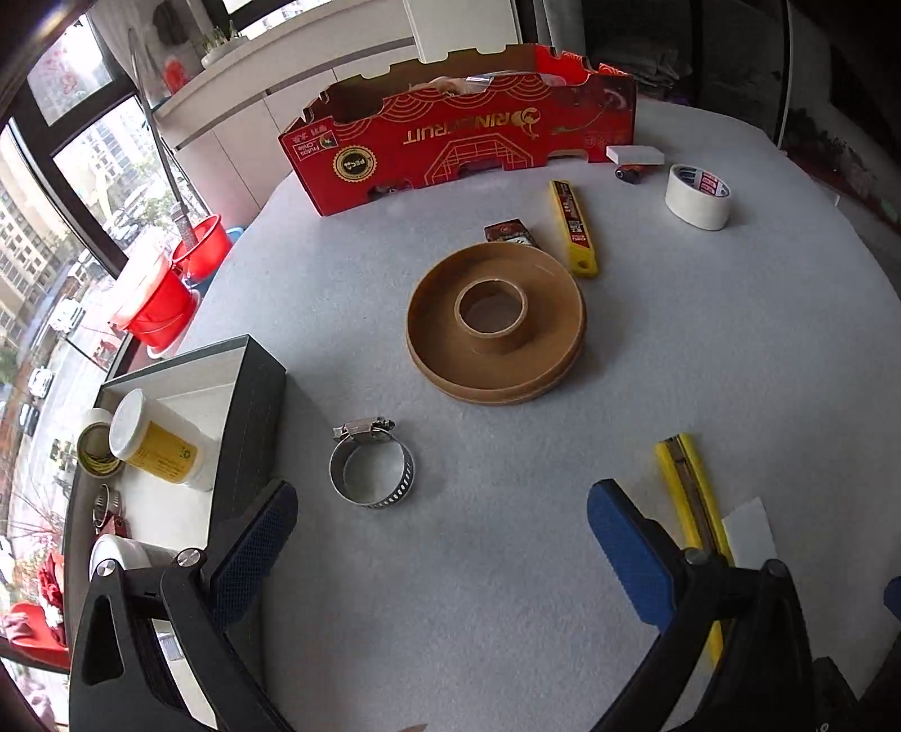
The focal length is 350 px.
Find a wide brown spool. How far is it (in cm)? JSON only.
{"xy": [508, 352], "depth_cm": 14.9}
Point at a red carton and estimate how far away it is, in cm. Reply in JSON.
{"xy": [370, 138], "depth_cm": 21.0}
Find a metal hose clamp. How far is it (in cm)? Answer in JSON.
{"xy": [370, 431], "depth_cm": 14.6}
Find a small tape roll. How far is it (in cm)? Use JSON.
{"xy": [699, 196], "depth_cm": 16.0}
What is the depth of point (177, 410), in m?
0.190
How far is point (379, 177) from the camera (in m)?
0.242
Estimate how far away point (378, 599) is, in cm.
12.0
